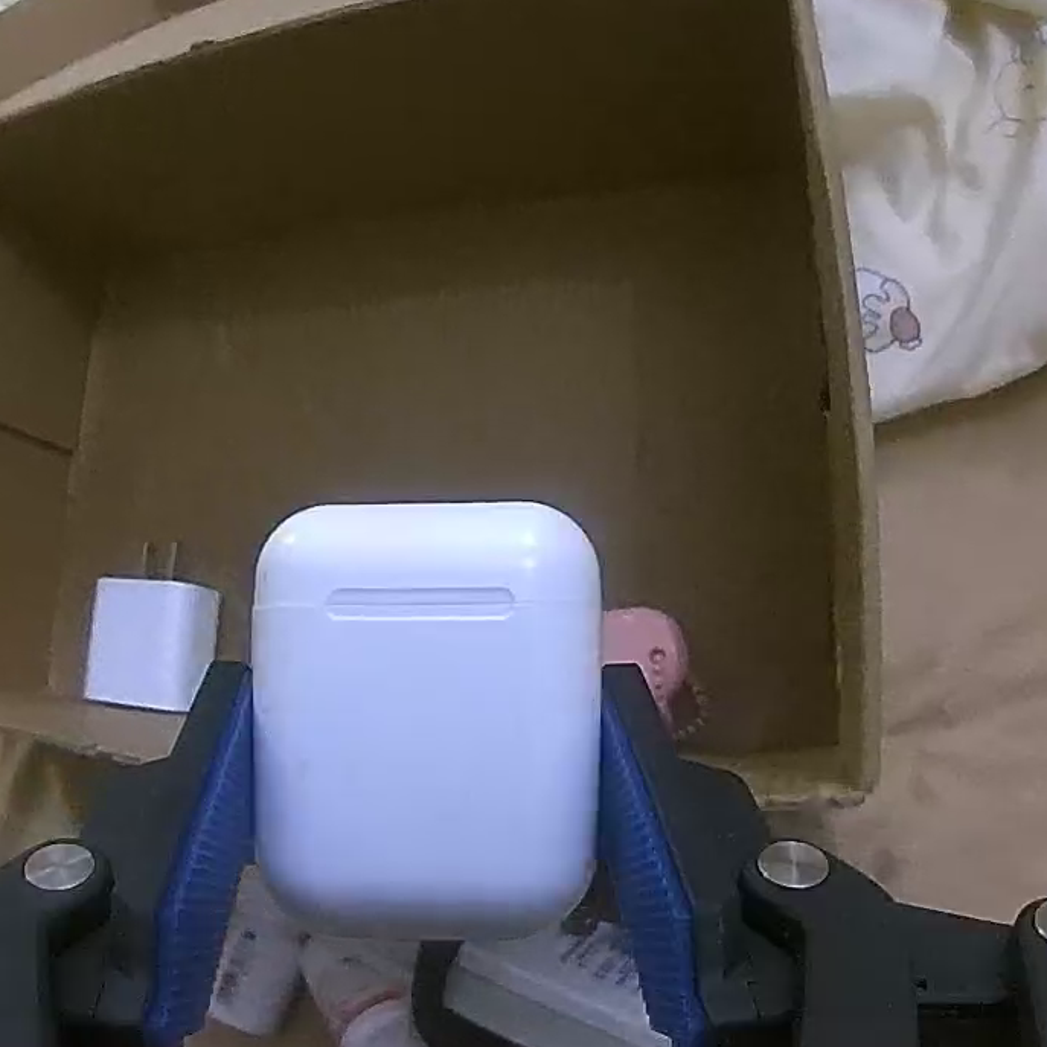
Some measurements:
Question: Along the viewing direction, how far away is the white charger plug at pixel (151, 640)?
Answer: 28.5 cm

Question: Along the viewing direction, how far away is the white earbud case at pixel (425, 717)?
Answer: 10.4 cm

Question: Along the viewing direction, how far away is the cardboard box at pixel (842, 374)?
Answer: 16.8 cm

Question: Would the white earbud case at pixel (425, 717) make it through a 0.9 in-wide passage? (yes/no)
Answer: No

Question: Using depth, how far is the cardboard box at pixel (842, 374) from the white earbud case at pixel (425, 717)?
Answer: 11.2 cm

